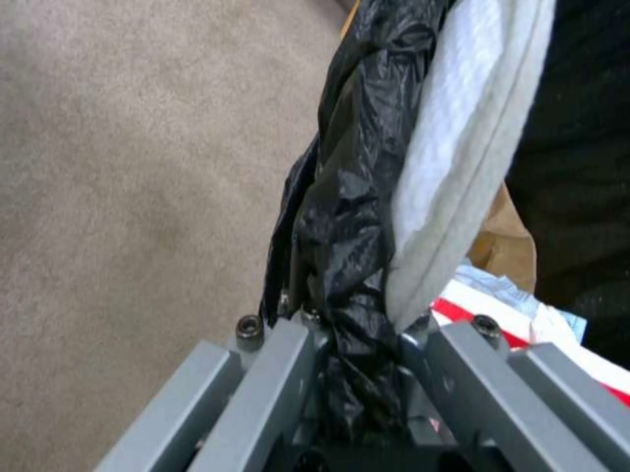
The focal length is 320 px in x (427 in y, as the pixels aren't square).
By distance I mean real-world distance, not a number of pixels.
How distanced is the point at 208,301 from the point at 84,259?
0.186 metres

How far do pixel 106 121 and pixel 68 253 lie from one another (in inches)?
8.59

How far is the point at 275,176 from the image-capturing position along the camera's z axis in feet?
2.421

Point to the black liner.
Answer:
(341, 217)

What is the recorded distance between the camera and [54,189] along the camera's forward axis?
0.494 metres

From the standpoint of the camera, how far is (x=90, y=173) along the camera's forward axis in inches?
20.95

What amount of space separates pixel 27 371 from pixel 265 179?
1.509 ft

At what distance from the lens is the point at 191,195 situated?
0.609 meters

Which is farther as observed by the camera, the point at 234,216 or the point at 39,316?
the point at 234,216

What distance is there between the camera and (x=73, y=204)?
0.498 metres

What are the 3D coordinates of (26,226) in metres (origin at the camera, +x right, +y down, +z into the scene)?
(-0.414, -0.009, 0.457)

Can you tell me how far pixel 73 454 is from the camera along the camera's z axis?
39.5 cm

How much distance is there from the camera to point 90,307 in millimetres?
457

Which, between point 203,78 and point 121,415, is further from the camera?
point 203,78

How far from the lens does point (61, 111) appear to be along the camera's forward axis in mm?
557

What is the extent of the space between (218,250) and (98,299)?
0.634ft

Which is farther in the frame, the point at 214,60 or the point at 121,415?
the point at 214,60

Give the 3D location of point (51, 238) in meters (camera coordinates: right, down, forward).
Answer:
(-0.385, 0.005, 0.466)
